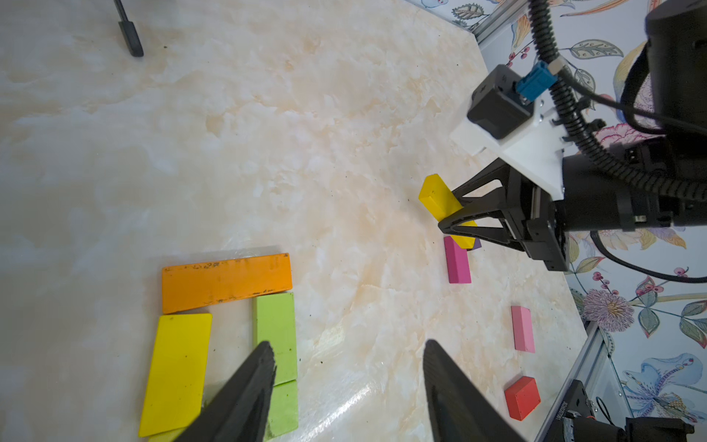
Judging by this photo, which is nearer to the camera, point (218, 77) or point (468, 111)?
point (468, 111)

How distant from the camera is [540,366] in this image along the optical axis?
1.316ft

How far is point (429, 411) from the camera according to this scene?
0.304 feet

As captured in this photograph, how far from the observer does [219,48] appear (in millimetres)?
239

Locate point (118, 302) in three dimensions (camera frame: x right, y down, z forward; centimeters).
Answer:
(-14.7, 5.1, 15.7)

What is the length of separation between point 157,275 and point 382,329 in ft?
0.66

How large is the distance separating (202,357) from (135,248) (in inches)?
3.26

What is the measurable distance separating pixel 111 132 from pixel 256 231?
120mm

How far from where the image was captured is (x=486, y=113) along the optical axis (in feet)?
0.49

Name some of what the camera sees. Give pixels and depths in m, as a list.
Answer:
- yellow bar (178, 369): 0.153 m
- orange bar (225, 281): 0.179 m

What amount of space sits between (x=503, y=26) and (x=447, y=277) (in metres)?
0.67

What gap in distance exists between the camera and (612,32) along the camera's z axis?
0.50 metres

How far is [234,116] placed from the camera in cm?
22.9

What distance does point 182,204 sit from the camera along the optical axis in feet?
0.62

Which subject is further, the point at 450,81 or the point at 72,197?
the point at 450,81

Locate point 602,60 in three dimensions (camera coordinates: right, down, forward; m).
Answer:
(0.523, -0.300, 0.511)

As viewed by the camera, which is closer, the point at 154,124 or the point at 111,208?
the point at 111,208

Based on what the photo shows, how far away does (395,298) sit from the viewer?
0.28m
